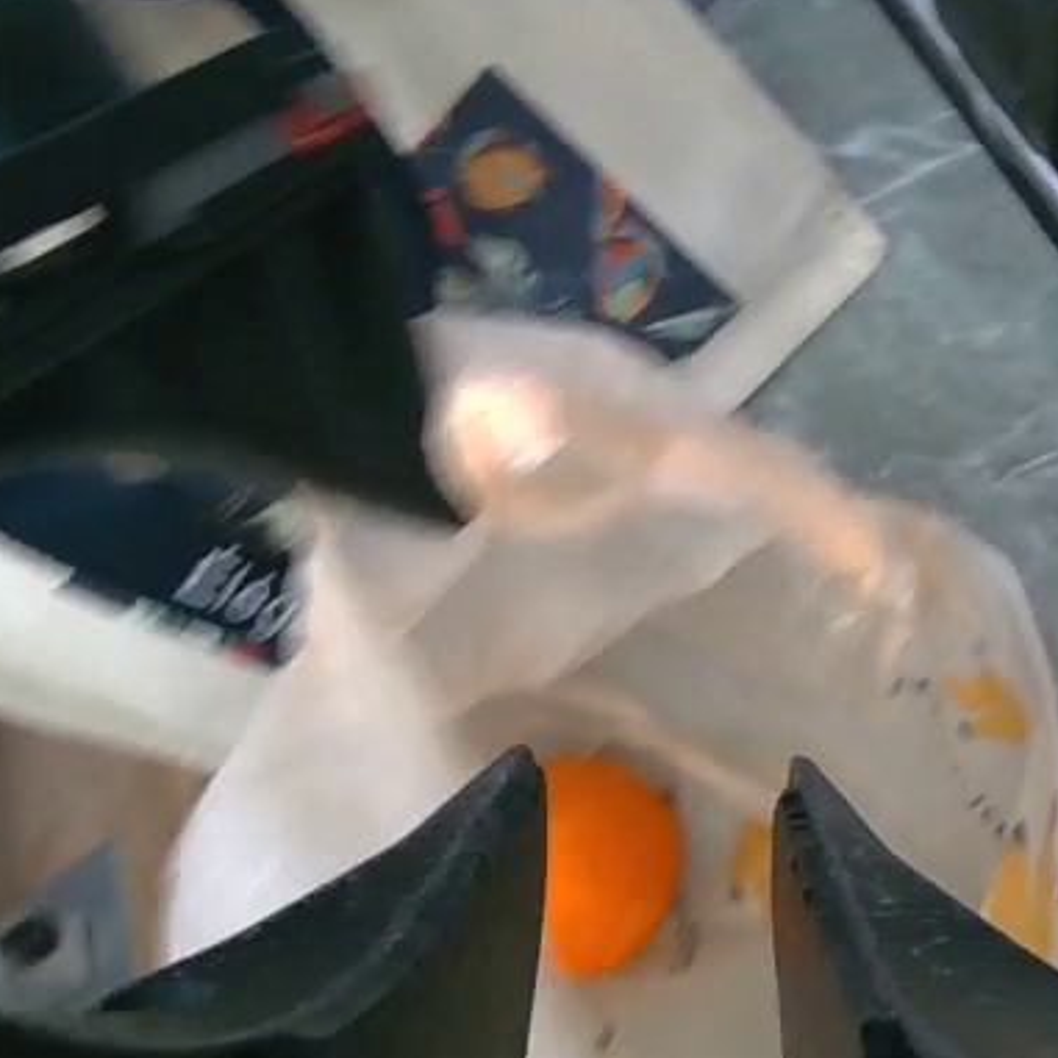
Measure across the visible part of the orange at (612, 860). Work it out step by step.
Physical span ≈ 7.8 cm
Endpoints: (611, 758), (615, 966)
Span in the image = √((615 - 611)² + (966 - 758)²) = 208 px
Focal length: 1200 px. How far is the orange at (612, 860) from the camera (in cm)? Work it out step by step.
Distance = focal length · physical span / span in the image = 1200 · 7.8 / 208 = 45.0 cm
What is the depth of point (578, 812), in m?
0.427
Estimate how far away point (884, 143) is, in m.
0.476
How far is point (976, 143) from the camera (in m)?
0.455
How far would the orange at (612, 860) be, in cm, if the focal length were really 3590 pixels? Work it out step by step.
Distance = focal length · physical span / span in the image = 3590 · 7.8 / 208 = 134.6 cm
